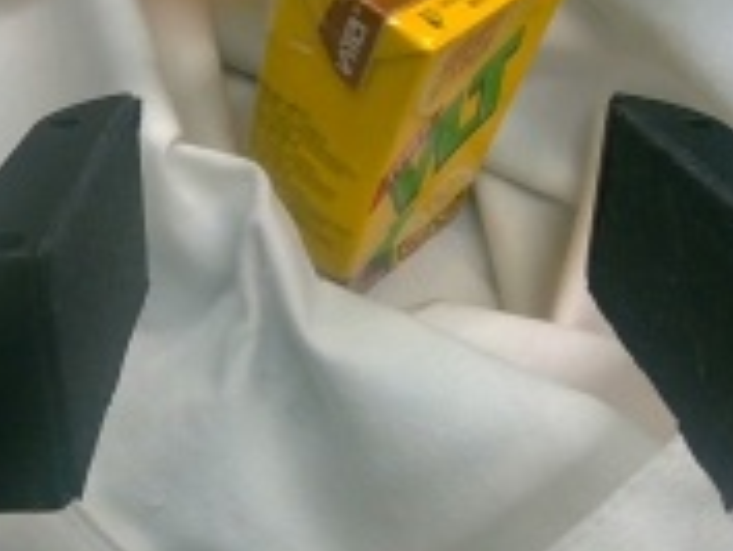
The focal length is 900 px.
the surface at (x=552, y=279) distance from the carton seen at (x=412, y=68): 0.107 m.
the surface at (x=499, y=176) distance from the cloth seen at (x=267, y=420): 0.129 m.
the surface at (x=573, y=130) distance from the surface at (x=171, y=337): 0.144 m.
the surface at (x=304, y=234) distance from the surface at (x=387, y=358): 0.060 m.
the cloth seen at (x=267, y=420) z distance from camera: 0.193 m.
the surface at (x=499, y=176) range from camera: 0.287 m.
